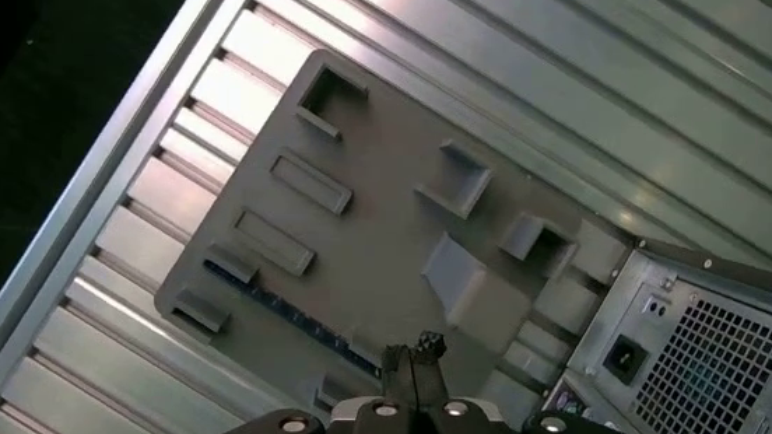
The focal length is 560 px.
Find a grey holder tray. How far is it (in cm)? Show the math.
Pixel: (367, 220)
Opposite edges: (321, 341), (456, 127)
Apparent size = √((456 - 321)² + (341 - 127)²) = 253 px
Physical size ≈ 16.5 cm
Distance = focal length · physical size / apparent size = 560 · 16.5 / 253 = 36.5 cm
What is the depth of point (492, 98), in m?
0.383
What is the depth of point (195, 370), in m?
0.371
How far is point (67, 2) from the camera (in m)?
1.186
